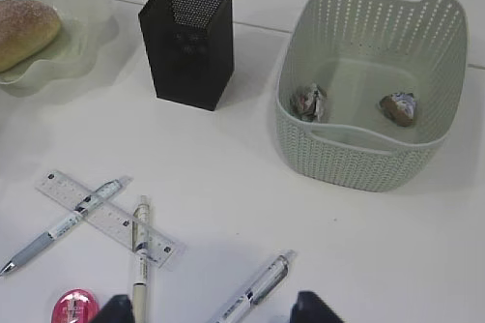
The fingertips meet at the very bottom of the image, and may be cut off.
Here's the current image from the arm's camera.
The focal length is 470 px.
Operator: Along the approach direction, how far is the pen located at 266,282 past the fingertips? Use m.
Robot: 0.246 m
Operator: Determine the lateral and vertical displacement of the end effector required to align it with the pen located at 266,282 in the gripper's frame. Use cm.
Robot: 5.4 cm right; 15.7 cm down
